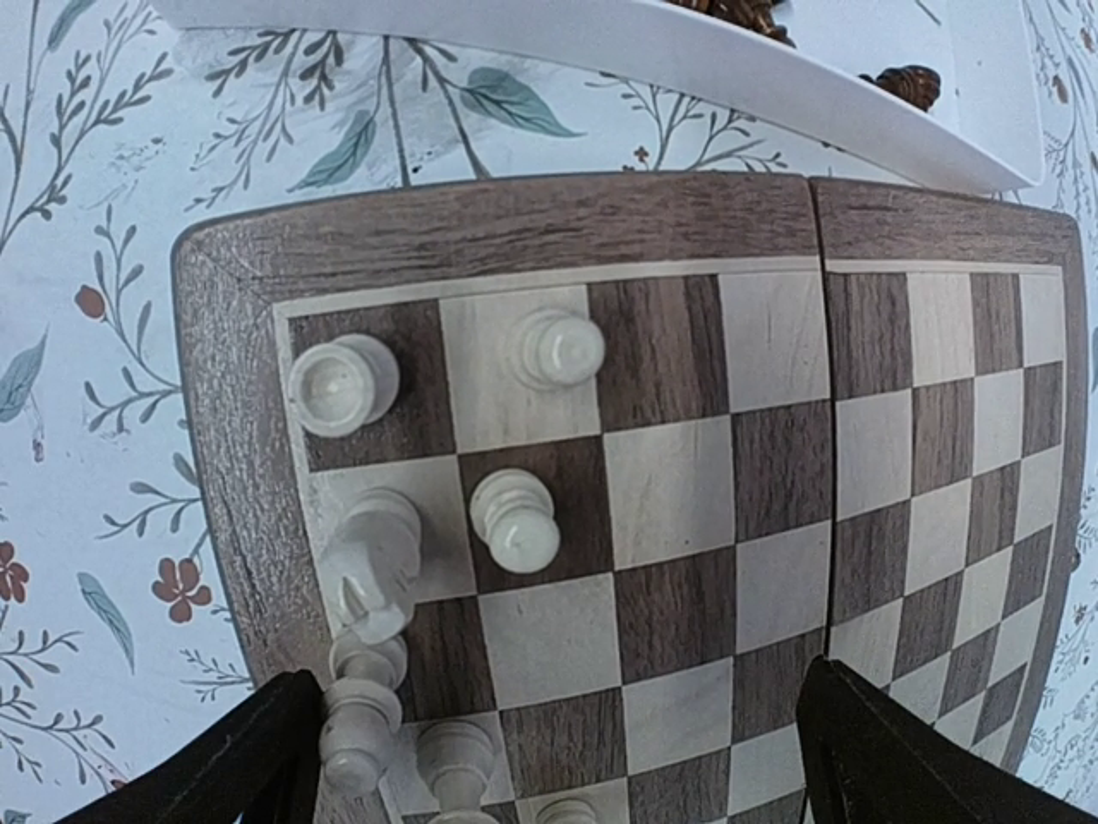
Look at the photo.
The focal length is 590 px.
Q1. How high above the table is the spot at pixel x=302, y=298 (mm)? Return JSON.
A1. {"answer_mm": 25}

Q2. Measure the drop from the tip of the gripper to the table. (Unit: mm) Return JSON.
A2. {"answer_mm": 54}

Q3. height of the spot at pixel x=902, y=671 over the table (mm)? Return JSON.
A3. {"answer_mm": 25}

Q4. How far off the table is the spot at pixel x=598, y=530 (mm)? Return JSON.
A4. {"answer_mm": 25}

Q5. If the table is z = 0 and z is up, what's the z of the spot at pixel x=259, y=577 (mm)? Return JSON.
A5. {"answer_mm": 24}

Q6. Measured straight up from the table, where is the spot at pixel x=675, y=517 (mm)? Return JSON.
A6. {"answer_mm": 26}

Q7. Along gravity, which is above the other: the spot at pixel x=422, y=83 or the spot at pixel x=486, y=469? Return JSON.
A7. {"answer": "spot at pixel x=486, y=469"}

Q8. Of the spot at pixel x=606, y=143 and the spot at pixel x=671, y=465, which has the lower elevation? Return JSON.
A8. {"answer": "spot at pixel x=606, y=143"}

